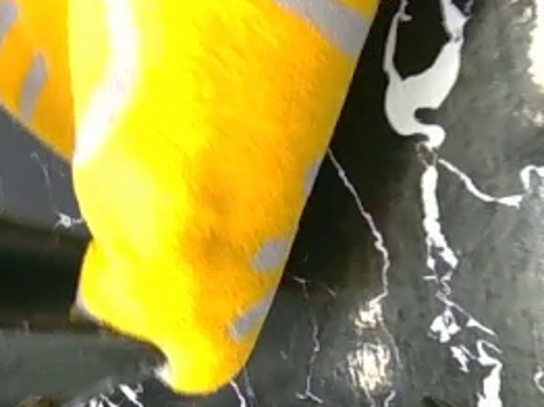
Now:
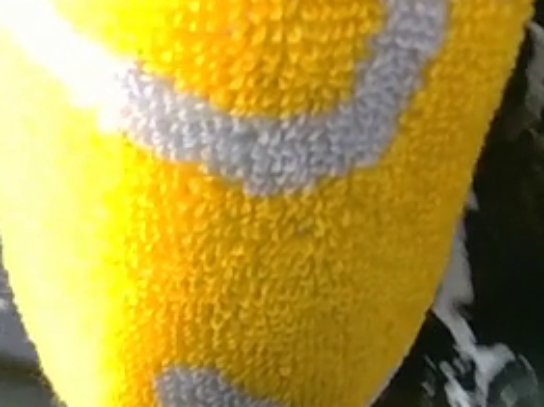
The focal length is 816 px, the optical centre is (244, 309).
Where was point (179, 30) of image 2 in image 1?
out of view
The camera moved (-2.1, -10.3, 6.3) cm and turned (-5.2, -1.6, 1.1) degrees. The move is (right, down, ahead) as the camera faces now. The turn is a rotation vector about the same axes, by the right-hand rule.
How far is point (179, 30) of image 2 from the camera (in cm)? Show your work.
In image 1: out of view, so can't triangulate
Estimated depth ~ 7.0 cm
